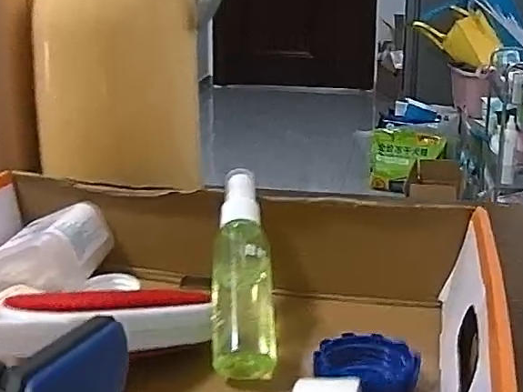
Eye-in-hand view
nearer the camera, the red-and-white lint brush at (2, 330) or the green spray bottle at (244, 288): The red-and-white lint brush.
foreground pick, the white jar at (46, 249) vs the yellow thermos at (115, 35): The white jar.
